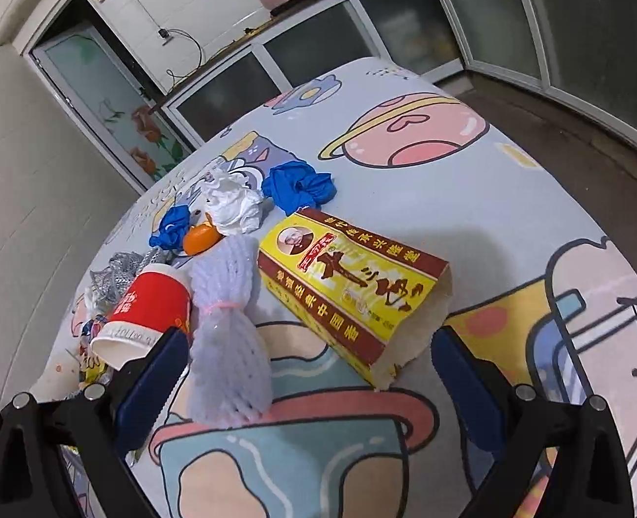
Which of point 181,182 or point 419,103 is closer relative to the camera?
point 419,103

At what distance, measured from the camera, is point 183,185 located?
51.4cm

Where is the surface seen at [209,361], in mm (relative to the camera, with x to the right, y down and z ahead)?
(-59, 57, 151)

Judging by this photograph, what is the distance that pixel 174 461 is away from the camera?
151 millimetres

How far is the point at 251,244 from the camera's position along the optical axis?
26.1 centimetres

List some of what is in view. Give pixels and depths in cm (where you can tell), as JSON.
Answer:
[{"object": "yellow-and-red paper bag", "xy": [345, 287], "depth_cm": 14.0}, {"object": "red paper cup", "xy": [144, 316], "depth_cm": 19.3}, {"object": "white tissue wad", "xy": [232, 206], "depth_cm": 25.7}, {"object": "lilac foam net", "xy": [227, 341]}]

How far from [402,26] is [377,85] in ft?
3.533

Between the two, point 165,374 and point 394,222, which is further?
point 394,222

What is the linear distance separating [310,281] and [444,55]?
1.540 metres

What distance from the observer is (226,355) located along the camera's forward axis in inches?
6.01

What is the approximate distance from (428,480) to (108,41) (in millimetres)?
2973

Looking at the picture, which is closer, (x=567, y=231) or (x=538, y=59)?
(x=567, y=231)

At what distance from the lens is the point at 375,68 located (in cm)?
43.2

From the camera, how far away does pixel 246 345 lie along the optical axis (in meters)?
0.161

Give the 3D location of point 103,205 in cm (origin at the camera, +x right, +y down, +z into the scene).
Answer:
(-137.7, -32.3, 155.6)

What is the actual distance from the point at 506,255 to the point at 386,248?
0.223 ft

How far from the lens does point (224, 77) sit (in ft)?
3.548

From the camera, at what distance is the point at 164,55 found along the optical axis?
132.3 cm
